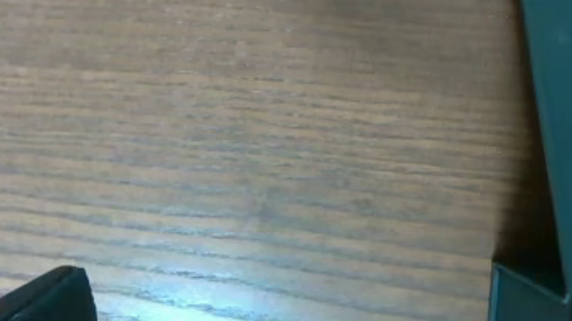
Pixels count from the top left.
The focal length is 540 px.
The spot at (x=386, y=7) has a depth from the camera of eleven inches.
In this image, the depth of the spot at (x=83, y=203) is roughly eleven inches.
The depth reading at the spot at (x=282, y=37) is eleven inches.
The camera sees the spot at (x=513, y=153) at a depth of ten inches.
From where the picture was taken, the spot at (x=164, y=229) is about eleven inches away.
